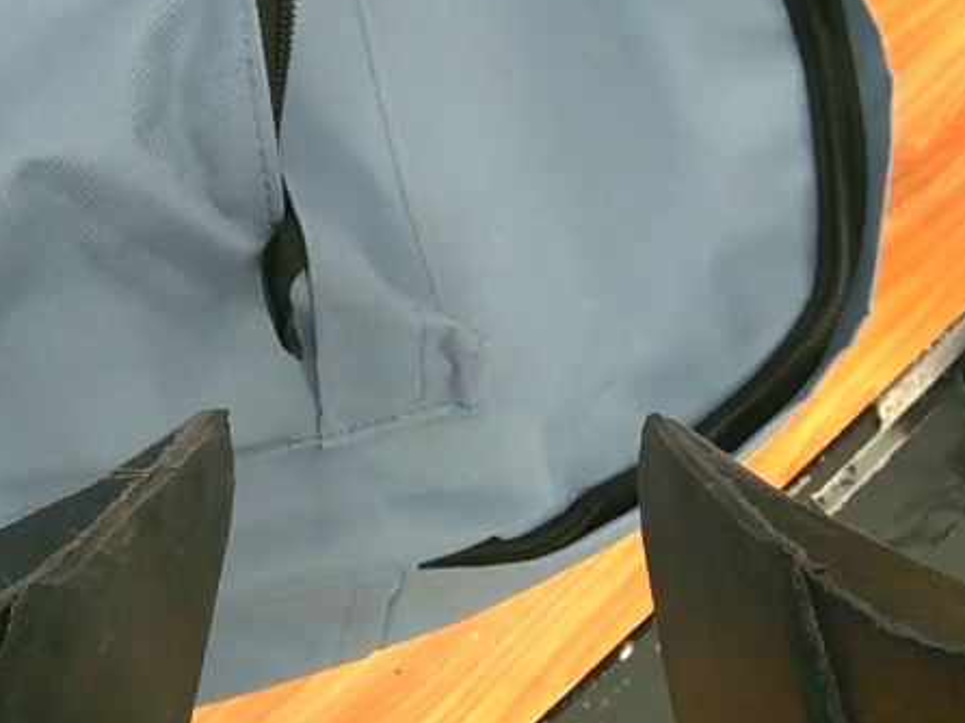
Input: So how far away from us is the bag @ (27, 85) in this picture? (Unit: mm) Digits only.
Output: 197
Input: So is the bag @ (27, 85) left of the fingers, or right of them?
Output: left
Input: How far should the end effector advance along its axis to be level with the zip @ (760, 399)? (Unit: mm) Digits only.
Output: 89
Input: left or right for the zip @ (760, 399)
Output: right
